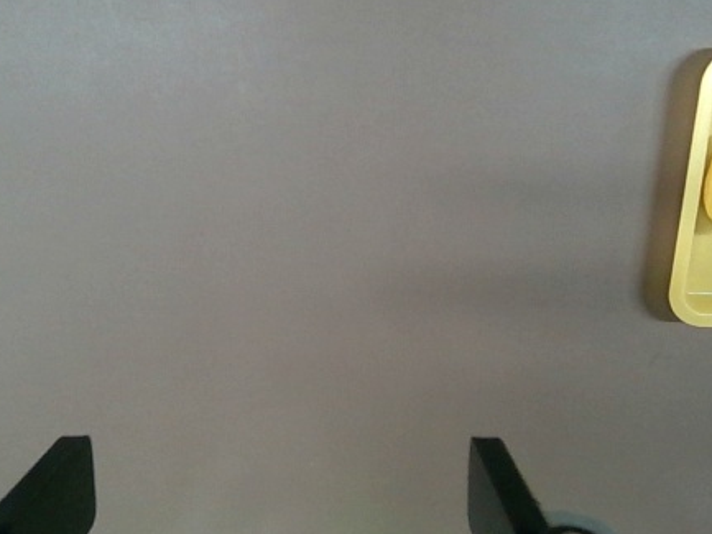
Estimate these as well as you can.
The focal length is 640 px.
What's the z-distance of the surface at (443, 474) from the camera? 69.6 cm
Let me know whether the surface at (503, 419) is farther from the camera than 90 cm. no
i need the depth for the surface at (540, 309) 65.0 cm
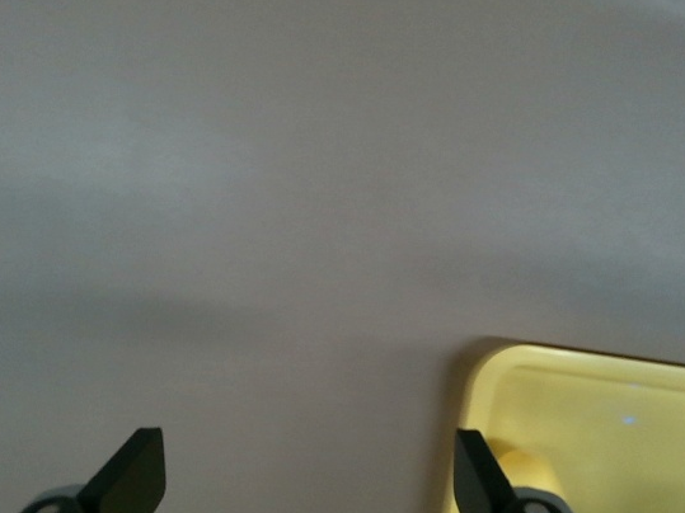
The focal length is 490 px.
What's the z-distance of the surface at (256, 85) from the camera? 36.3 cm
Let me know whether the surface at (153, 67) is farther from the camera than 70 cm. no
i need the depth for the surface at (638, 149) 35.3 cm
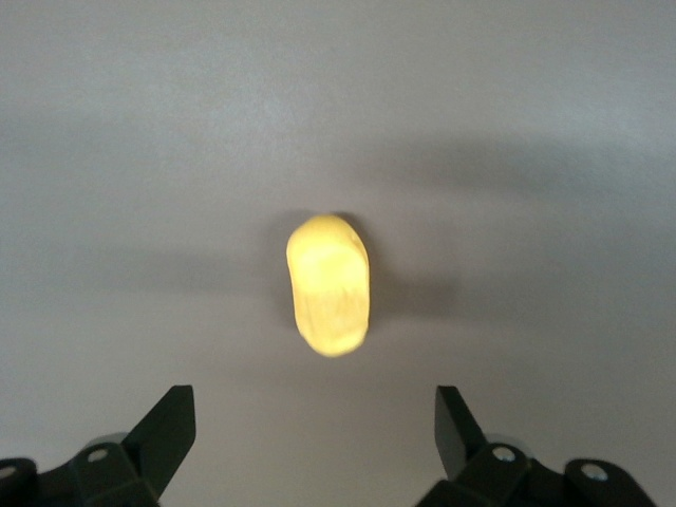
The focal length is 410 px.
What's the z-distance of the surface at (556, 487) from the camera? 9.9 cm
Let me know whether the surface at (68, 157) is farther from the camera than 36 cm. no
i need the depth for the surface at (480, 247) 27.9 cm
